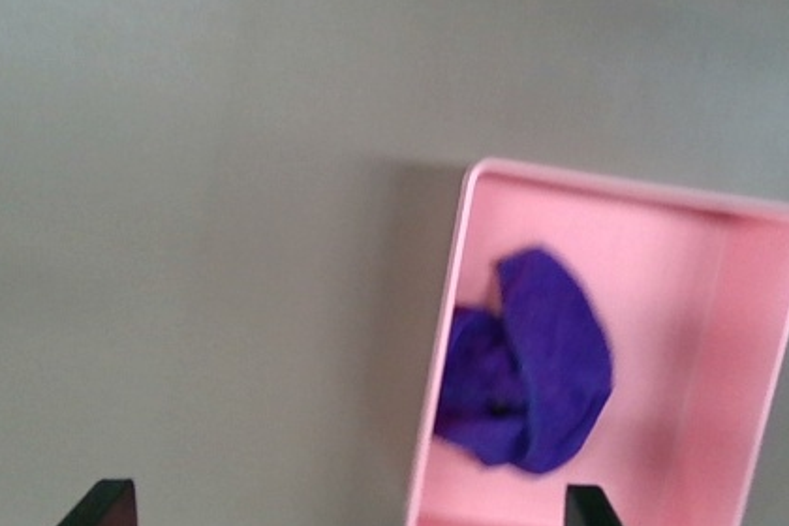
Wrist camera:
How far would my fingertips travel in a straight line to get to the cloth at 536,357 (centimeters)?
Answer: 40.5cm
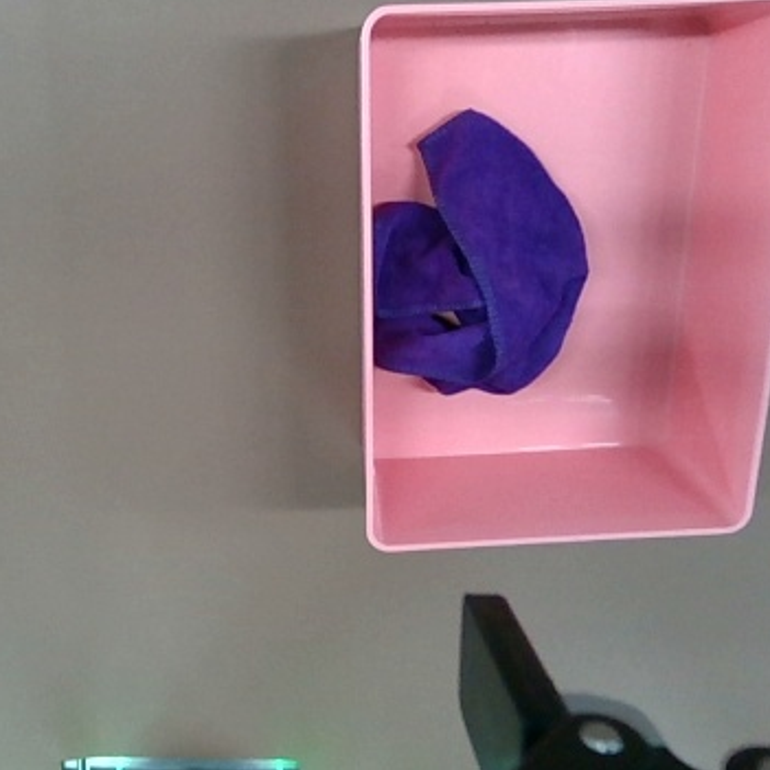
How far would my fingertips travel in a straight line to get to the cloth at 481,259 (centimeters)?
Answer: 39.1cm
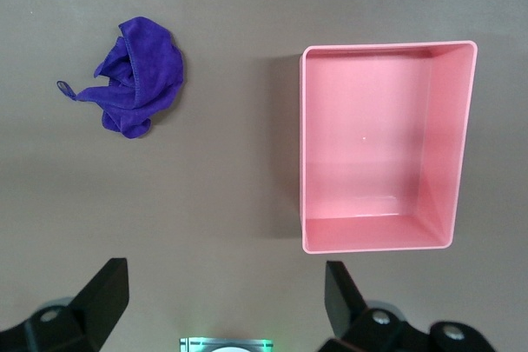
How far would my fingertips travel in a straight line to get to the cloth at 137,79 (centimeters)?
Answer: 41.5cm
